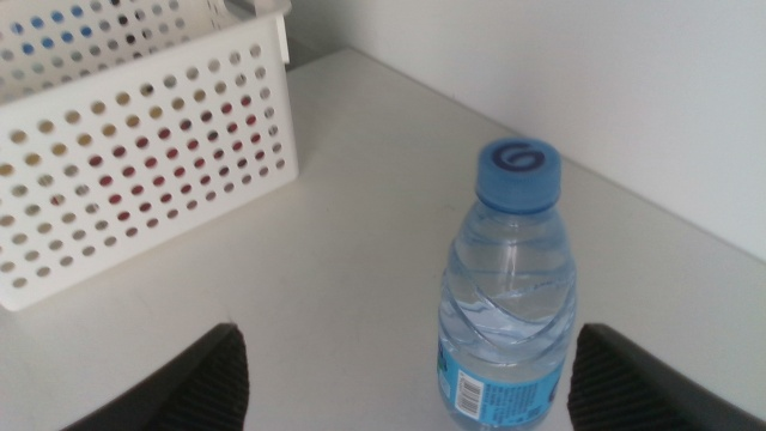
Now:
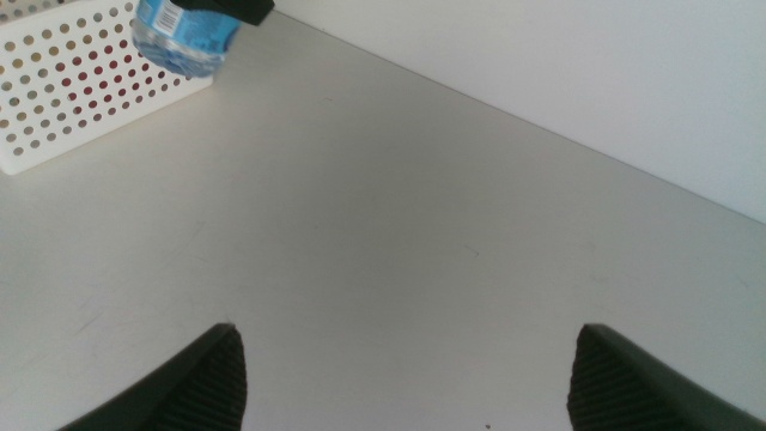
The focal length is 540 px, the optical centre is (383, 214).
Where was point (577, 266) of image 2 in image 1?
out of view
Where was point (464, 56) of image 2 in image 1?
[669, 157]
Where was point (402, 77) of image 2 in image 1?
[564, 178]
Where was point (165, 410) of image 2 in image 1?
on the gripper
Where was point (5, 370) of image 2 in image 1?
out of view
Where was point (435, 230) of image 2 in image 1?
out of view
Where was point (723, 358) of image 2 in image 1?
out of view
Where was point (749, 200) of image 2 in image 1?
out of view
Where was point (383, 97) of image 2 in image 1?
hidden
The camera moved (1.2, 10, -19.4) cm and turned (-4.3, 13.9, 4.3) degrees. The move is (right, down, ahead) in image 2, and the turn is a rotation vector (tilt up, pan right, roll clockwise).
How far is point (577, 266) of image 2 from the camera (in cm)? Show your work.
Match in image 1: out of view, so can't triangulate
Estimated depth ≈ 48.3 cm
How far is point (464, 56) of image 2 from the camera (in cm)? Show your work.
Match in image 1: (669, 157)
Lens distortion: small
Corrected for the turn = (669, 157) rotated by (4.3, -13.9, -4.3) degrees = (514, 107)
Parallax in y = 107 - 56 = 51 px
Pixels from centre = 107 - 214 = -107 px
Depth = (focal length · move down - pixels from centre · move ahead) / parallax = (540 · 10 - (-107) · (-19.4)) / 51 = (5400 - 2075.8) / 51 = 3324.2 / 51 = 65.2 cm
